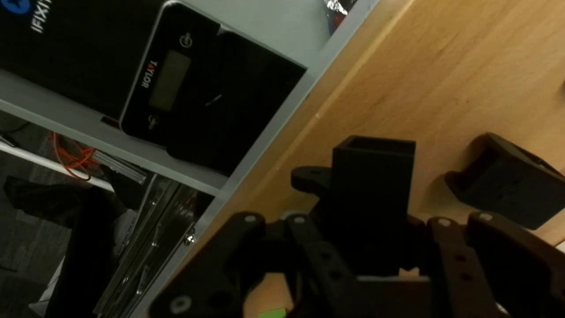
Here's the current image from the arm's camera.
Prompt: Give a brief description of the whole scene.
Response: A black gripper reaches over a light wooden surface, with a dark block-like object at its jaws and another dark object to the right. At the upper left, an open grey drawer holds a black Taylor digital scale and a dark item with iFixit branding. Below the drawer, the darker background shows an orange-red cable and other clutter.

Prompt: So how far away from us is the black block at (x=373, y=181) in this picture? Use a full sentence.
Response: The z-distance from the camera to the black block at (x=373, y=181) is 12.9 cm.

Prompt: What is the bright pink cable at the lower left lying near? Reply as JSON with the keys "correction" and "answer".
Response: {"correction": "The cable is orange-red, not bright pink.", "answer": "It is near the metal edge of the open drawer."}

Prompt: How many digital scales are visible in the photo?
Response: There is one digital scale.

